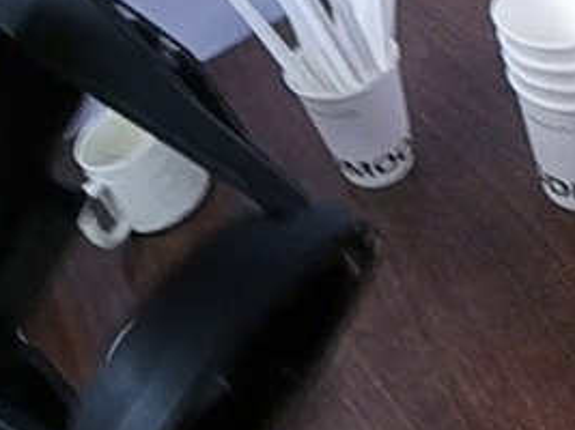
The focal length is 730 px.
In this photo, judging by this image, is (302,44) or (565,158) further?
(302,44)

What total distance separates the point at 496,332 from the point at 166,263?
29.0 centimetres

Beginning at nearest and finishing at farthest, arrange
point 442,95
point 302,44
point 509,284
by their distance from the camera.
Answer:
point 509,284 → point 302,44 → point 442,95

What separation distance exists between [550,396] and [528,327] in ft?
0.178

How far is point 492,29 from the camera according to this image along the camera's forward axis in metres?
0.700

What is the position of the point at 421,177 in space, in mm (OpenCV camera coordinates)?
(110, -32, 599)

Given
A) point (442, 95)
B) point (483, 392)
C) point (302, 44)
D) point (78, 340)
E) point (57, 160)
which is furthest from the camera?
point (442, 95)

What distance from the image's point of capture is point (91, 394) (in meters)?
0.118

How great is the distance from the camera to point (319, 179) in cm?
63.6

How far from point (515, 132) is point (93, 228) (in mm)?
374

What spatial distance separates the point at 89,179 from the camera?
24.50 inches

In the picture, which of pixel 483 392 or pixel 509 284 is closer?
pixel 483 392

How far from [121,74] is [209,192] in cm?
52.5

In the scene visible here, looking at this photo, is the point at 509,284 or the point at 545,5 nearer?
the point at 545,5

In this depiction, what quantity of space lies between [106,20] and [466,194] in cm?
46.0

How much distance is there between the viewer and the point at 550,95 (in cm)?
44.3

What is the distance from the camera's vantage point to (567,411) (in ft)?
1.395

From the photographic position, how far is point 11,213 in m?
0.186

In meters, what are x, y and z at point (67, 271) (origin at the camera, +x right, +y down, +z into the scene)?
(-0.207, 0.052, 0.667)

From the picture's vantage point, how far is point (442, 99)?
2.134 feet

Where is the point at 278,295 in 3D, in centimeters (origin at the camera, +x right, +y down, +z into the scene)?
(-0.1, 1.3, 11.9)

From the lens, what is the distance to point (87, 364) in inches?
22.87

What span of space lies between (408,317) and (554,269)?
0.365 feet
